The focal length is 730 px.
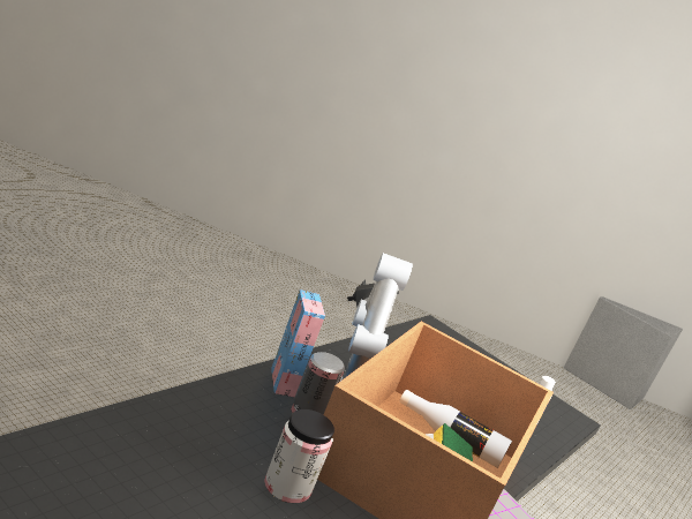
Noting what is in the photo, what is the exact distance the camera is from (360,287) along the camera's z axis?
162.8 cm

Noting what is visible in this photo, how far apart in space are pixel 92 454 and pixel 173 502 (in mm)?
143

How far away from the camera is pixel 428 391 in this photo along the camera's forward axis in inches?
60.01

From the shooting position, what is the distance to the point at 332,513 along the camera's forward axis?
3.757 ft

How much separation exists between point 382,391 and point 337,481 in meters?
0.285

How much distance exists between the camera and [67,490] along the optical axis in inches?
39.85

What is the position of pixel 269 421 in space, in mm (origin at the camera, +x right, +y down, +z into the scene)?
(-136, 290, 1312)

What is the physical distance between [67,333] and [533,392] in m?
1.766

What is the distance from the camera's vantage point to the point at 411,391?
1.542 meters

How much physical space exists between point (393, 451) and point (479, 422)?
35.2cm

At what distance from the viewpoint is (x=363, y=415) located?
3.765 ft

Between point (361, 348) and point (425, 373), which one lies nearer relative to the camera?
point (361, 348)

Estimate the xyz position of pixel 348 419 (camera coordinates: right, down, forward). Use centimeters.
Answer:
(0.5, 25.4, 116.1)

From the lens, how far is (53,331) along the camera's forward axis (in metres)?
2.565

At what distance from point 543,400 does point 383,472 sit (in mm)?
388

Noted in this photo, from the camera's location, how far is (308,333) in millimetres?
1357

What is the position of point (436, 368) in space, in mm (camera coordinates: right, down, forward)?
(189, 226, 1507)

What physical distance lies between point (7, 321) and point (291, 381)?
154.3 centimetres

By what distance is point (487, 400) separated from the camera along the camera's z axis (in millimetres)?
1470
